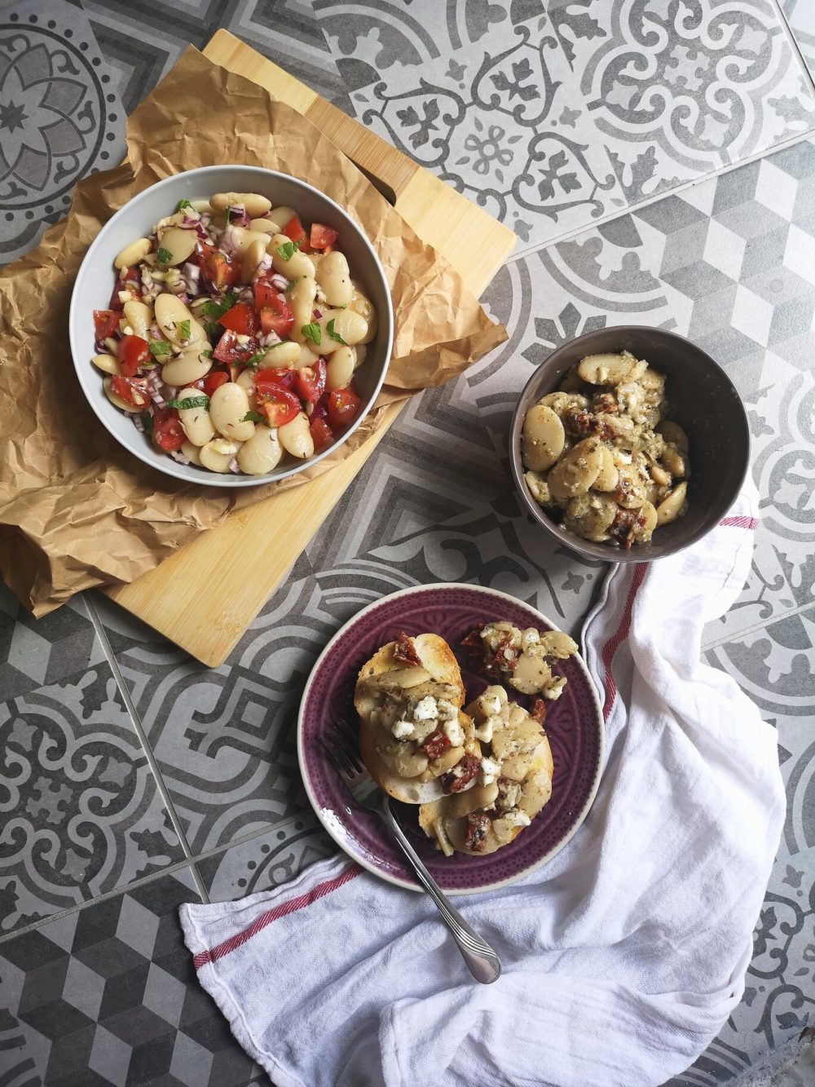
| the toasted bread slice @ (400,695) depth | 26.4 inches |
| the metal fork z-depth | 27.6 inches |
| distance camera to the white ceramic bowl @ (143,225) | 26.4 inches |
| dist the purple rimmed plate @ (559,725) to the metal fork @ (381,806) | 5.0 inches |
